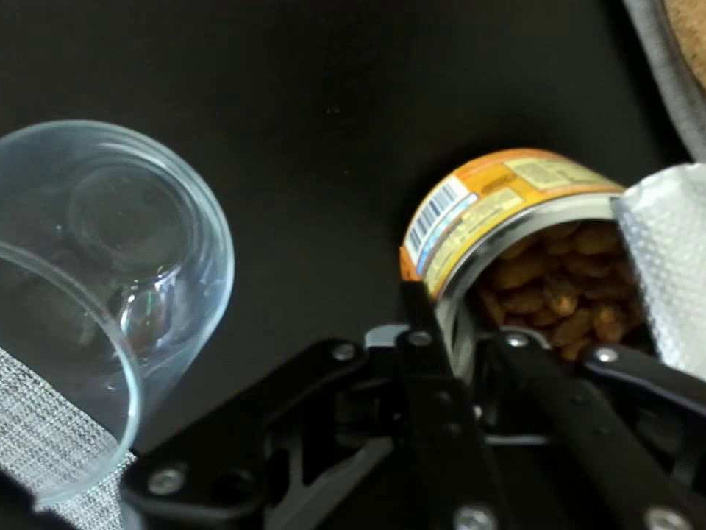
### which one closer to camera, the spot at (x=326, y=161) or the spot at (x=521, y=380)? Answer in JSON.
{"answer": "spot at (x=521, y=380)"}

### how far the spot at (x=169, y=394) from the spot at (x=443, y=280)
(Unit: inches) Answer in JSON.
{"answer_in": 5.6}

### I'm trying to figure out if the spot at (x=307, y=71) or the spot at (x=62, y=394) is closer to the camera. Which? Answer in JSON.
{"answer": "spot at (x=307, y=71)"}

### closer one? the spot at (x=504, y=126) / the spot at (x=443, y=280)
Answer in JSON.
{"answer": "spot at (x=443, y=280)"}

